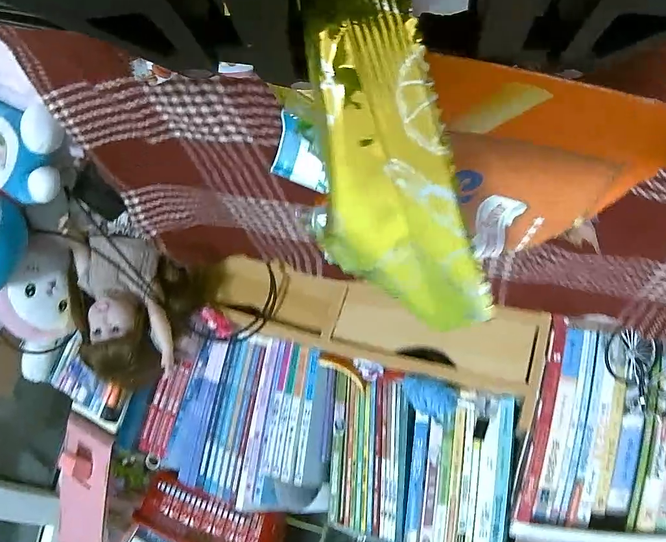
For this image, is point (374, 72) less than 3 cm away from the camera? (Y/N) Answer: N
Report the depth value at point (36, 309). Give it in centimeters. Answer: 54.3 cm
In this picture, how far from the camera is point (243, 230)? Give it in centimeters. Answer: 51.3 cm
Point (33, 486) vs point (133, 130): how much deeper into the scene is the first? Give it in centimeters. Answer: 29.0 cm
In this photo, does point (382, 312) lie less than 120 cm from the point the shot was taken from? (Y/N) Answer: Y
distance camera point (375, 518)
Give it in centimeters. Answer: 52.1 cm
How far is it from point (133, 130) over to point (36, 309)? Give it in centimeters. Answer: 31.8 cm
